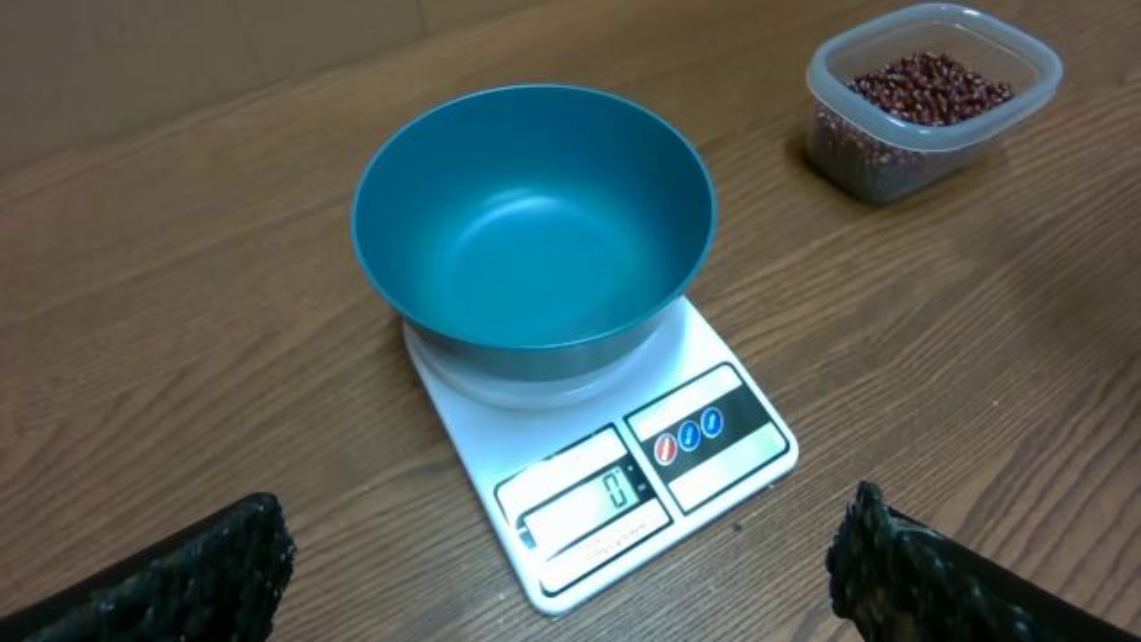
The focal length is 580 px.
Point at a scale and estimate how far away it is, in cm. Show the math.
Pixel: (612, 455)
Endpoints: (470, 477), (728, 348)
Span in pixels = √((728 - 470)² + (477 - 348)²) = 288 px
Real span ≈ 15.3 cm
Depth = focal length × real span / span in pixels = 580 × 15.3 / 288 = 30.8 cm
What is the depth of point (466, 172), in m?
0.328
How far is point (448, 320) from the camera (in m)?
0.305
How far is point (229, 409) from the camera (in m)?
0.322
